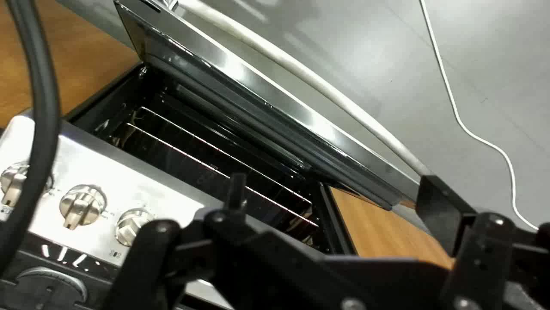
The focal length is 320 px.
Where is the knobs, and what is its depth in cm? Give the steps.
Pixel: (82, 204)
Edges: (77, 185), (89, 224)
Size in the image = sqrt((89 - 77)^2 + (224 - 185)^2) = 41 px
Actual size: about 5.3 cm
Depth = focal length * actual size / size in the image = 320 * 5.3 / 41 = 41.4 cm
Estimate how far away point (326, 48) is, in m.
1.27
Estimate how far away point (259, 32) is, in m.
1.22
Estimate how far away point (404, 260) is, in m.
0.10
